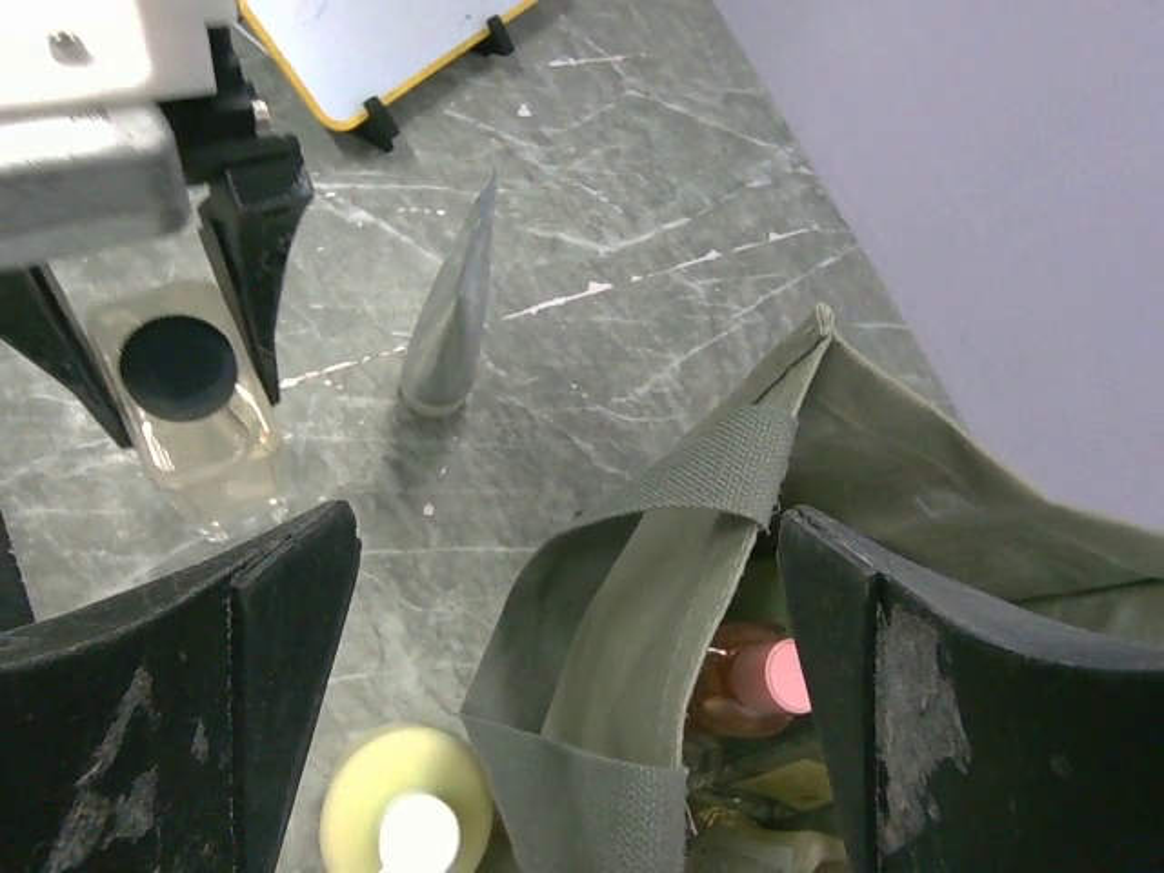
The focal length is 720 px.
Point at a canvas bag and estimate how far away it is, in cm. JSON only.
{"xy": [601, 781], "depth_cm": 20.4}
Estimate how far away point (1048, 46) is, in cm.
50.2
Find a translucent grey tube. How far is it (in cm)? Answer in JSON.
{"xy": [439, 373], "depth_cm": 43.3}
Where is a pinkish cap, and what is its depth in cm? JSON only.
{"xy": [770, 686], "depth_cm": 29.9}
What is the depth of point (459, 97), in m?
0.606
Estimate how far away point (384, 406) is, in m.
0.496
